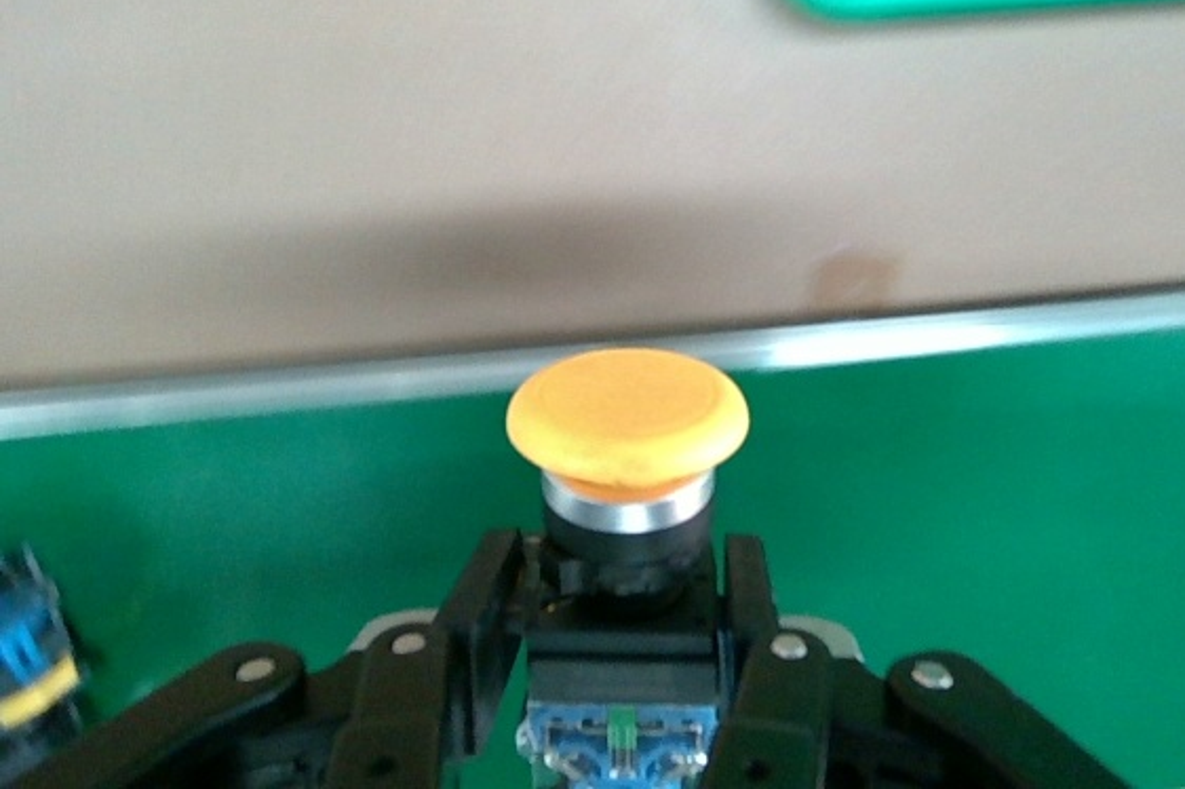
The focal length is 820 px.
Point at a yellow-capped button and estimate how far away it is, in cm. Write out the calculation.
Pixel: (625, 425)
Endpoints: (507, 424), (747, 424)
Apparent span = 747 - 507 = 240 px
Physical span ≈ 4.1 cm
Depth = focal length * physical span / apparent span = 820 * 4.1 / 240 = 14.0 cm
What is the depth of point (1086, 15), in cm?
26.4
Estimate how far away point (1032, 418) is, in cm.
22.4
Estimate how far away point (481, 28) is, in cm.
26.1
